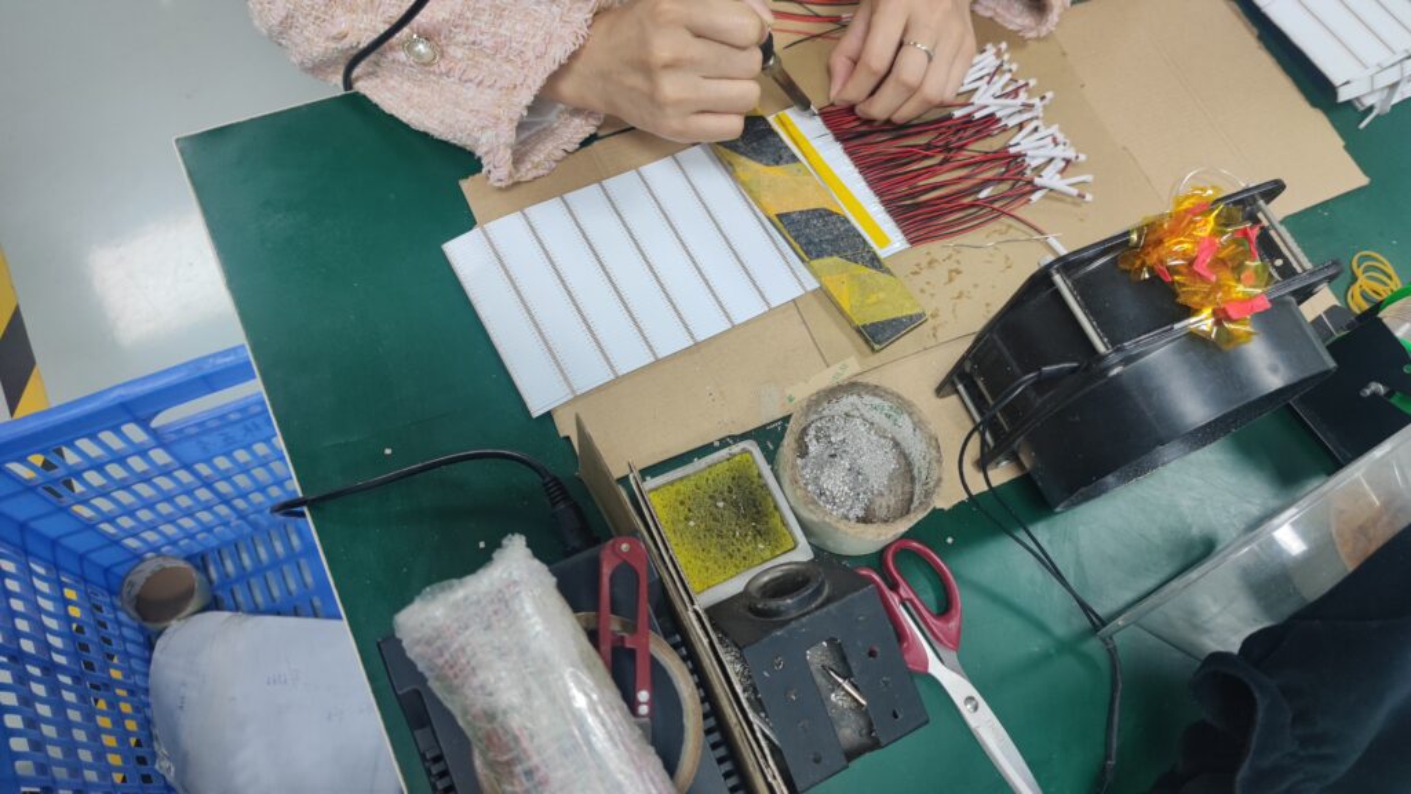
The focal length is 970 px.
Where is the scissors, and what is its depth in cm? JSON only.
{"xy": [941, 655], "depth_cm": 45.9}
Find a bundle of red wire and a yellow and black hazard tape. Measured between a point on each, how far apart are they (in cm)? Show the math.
Bundle of red wire: pixel (961, 156), depth ≈ 54.4 cm
Yellow and black hazard tape: pixel (820, 235), depth ≈ 50.8 cm
Difference across the image ≈ 9.7 cm
Depth difference = 54.4 - 50.8 = 3.6 cm
Total distance = √(difference across the image² + depth difference²) = √(9.7² + 3.6²) = 10.3 cm
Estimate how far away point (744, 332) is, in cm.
49.8
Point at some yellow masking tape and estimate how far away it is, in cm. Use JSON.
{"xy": [832, 181], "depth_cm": 52.5}
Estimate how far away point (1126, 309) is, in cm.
42.0
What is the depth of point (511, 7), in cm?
46.2
